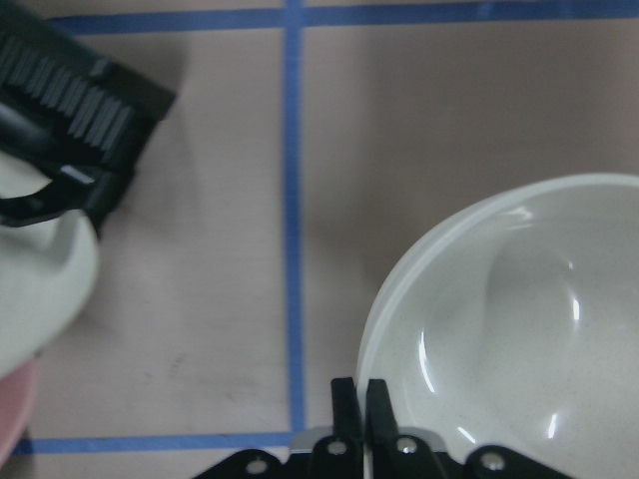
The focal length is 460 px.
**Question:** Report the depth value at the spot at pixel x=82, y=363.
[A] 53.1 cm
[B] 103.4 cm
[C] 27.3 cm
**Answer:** [C] 27.3 cm

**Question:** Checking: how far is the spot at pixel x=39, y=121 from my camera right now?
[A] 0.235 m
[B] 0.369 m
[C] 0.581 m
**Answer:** [A] 0.235 m

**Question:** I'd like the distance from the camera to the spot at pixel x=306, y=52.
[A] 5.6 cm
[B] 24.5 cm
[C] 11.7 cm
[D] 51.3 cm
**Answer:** [B] 24.5 cm

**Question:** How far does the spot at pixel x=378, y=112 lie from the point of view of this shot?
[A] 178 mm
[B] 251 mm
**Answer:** [B] 251 mm

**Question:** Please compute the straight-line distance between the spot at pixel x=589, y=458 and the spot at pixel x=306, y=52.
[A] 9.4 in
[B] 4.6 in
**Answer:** [A] 9.4 in

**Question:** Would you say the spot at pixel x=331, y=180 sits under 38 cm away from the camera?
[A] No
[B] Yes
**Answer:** [B] Yes

